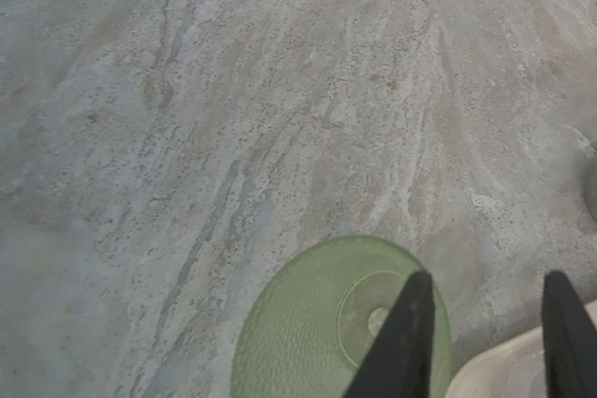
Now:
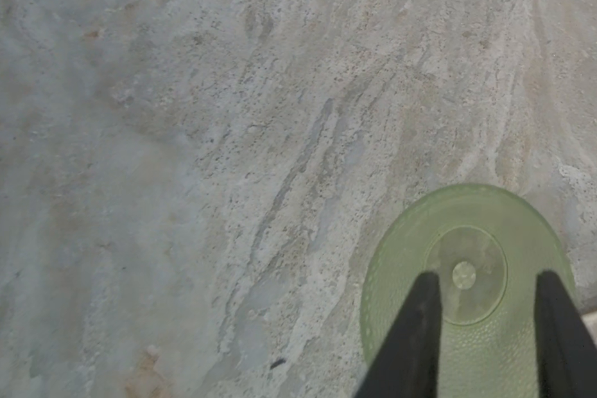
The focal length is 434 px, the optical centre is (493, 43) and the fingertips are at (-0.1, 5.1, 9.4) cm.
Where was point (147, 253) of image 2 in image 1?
[41, 351]
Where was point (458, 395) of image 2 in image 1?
out of view
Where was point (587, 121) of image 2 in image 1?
[497, 148]
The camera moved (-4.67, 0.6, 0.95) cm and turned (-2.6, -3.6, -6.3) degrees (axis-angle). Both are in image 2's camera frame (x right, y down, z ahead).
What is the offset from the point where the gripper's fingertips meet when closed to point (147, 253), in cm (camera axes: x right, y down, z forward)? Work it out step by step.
Match in image 1: (41, 351)
Lens distortion: small
Without the rotation = (41, 351) rotated by (2.6, 3.6, 6.3) degrees = (79, 260)
Disparity in x = 79 − 147 = -68 px
Pixels from centre = 79 − 493 = -414 px
Depth = (focal length × move right − pixels from centre × move ahead) ÷ disparity = (434 × (-4.67) − (-414) × 0.95) ÷ (-68) = (-2026.78 − (-393.3)) ÷ (-68) = -1633.48 ÷ (-68) = 24.0 cm
Right of the camera ≈ -19.1 cm
Down from the camera ≈ 10.9 cm
From the fingertips = (right, down, depth) − fingertips = (-19.1, 10.9, 24.0) − (-0.1, 5.1, 9.4) = (-19.0, 5.8, 14.6) cm
If I closed now, would that point be between the fingertips? no
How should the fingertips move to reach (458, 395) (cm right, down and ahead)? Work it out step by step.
Match in image 1: out of view, so can't triangulate
Depth ≈ 14.7 cm
Right of the camera ≈ -1.2 cm
Down from the camera ≈ 11.1 cm
From the fingertips = (right, down, depth) − fingertips = (-1.2, 11.1, 14.7) − (-0.1, 5.1, 9.4) = (-1.1, 6.0, 5.3) cm
If I closed now, would that point be between the fingertips? no
